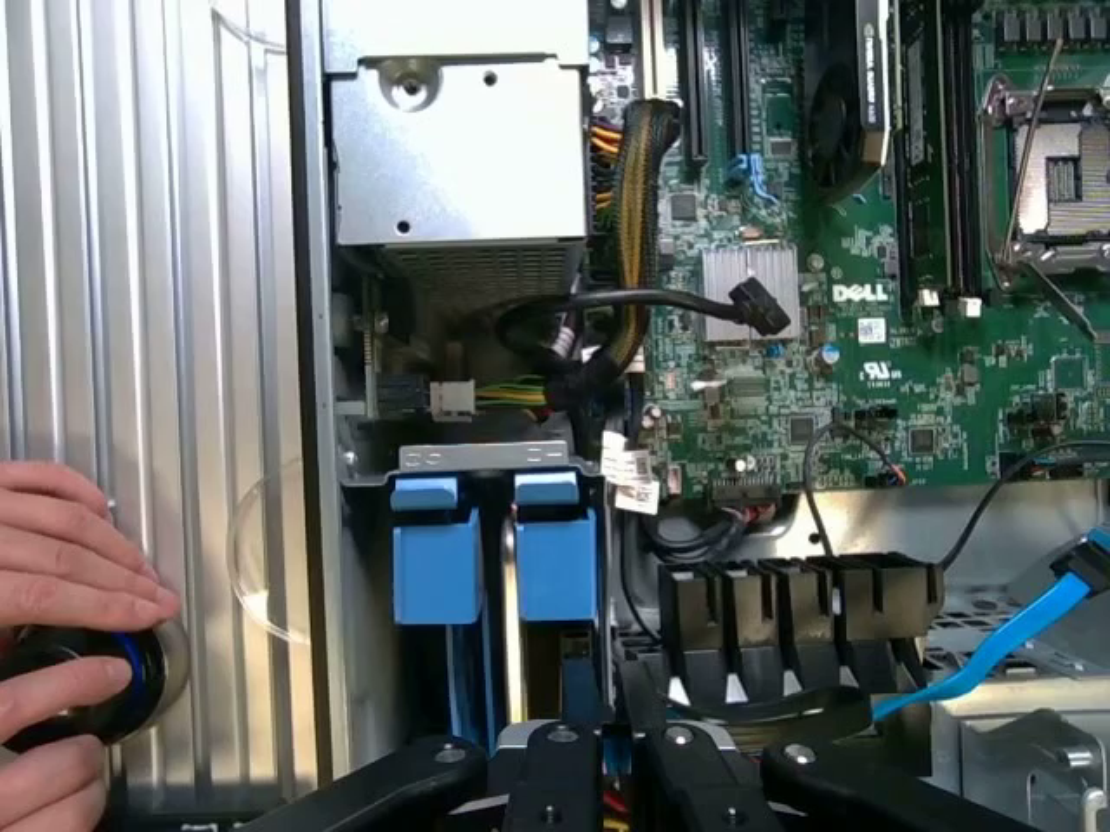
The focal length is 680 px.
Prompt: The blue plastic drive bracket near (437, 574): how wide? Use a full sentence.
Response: The estimated width of the blue plastic drive bracket near (437, 574) is 2.2 centimetres.

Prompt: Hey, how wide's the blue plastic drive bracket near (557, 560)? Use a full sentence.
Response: Width-wise, the blue plastic drive bracket near (557, 560) comes in at 2.2 centimetres.

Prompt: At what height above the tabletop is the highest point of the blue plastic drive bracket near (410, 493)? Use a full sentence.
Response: Measured up from the tabletop, the highest point of the blue plastic drive bracket near (410, 493) is at 16.5 centimetres.

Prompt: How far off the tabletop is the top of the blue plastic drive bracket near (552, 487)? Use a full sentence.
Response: Measured up from the tabletop, the highest point of the blue plastic drive bracket near (552, 487) is at 16.4 centimetres.

